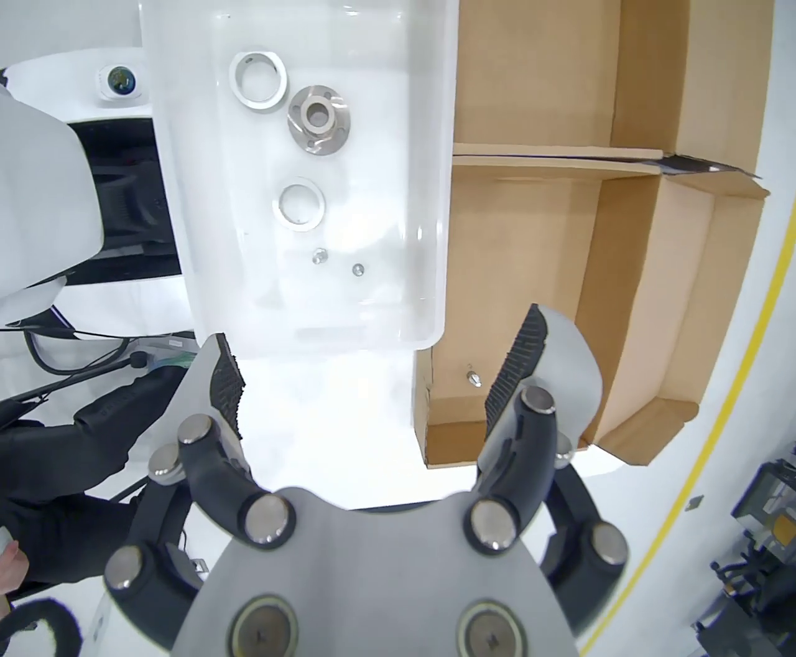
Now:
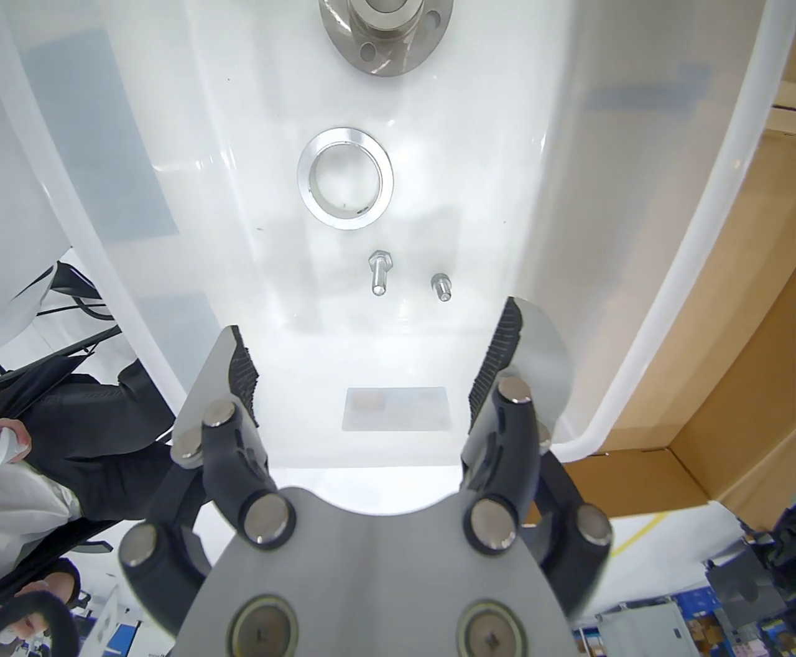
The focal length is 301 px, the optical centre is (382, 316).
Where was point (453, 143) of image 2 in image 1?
[357, 187]
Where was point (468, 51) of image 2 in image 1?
[360, 145]
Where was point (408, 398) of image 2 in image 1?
[336, 329]
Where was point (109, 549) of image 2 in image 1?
[35, 623]
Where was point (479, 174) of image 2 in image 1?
[373, 204]
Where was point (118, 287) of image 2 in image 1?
[184, 225]
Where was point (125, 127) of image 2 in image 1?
[174, 171]
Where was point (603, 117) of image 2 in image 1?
[421, 171]
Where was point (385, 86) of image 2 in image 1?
[320, 160]
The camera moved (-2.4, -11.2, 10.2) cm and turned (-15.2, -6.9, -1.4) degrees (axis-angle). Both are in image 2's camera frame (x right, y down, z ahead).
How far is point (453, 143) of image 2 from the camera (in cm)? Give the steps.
Same point in image 1: (357, 187)
Lens distortion: small
With the camera's turn undone = (357, 187) rotated by (15.2, 6.9, 1.4) degrees = (397, 78)
Parallax in y = 78 - 143 = -65 px
Pixels from centre = 78 - 316 = -238 px
Depth = (focal length * move down - pixels from centre * move ahead) / parallax = (301 * (-11.2) - (-238) * 10.2) / (-65) = (-3371.2 - (-2427.6)) / (-65) = -943.6 / (-65) = 14.5 cm
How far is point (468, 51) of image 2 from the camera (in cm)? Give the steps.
Same point in image 1: (360, 145)
Lens distortion: too large to triangulate
Depth by eye ~ 13.0 cm
